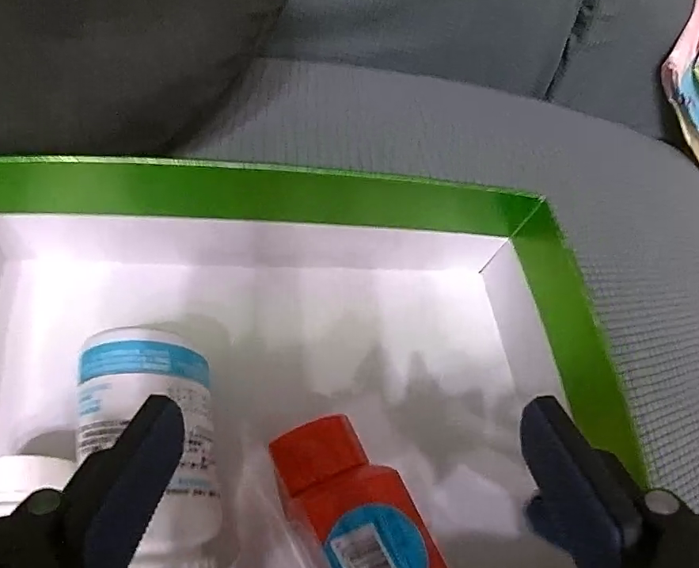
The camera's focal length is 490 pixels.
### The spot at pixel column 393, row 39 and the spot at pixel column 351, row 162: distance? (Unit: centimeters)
17.9 centimetres

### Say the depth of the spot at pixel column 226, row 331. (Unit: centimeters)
21.6 centimetres

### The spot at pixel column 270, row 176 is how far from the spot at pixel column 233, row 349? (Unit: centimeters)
7.9 centimetres

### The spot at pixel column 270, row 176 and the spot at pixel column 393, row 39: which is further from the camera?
the spot at pixel column 393, row 39

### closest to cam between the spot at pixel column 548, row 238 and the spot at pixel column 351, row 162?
the spot at pixel column 548, row 238

